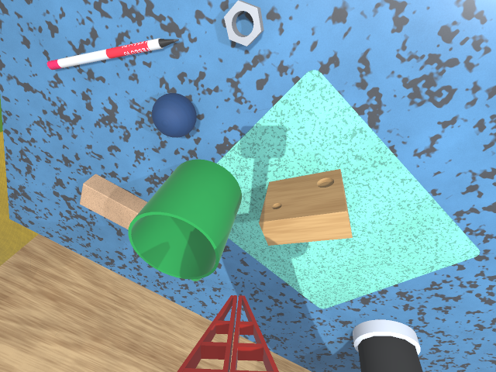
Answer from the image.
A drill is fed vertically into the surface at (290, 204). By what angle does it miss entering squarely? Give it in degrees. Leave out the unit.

90

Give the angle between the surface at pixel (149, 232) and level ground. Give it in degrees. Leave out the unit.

90

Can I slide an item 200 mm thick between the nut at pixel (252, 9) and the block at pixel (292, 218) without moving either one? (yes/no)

No.

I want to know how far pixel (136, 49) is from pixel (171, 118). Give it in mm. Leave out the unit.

69

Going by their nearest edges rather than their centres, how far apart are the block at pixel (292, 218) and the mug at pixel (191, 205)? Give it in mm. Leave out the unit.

35

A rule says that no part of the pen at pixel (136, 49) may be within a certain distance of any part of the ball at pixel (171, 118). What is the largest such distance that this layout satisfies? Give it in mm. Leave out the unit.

36

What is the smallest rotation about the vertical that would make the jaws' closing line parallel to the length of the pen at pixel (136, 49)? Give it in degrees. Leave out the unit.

10

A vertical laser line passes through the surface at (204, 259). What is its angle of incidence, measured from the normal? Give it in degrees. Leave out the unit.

90

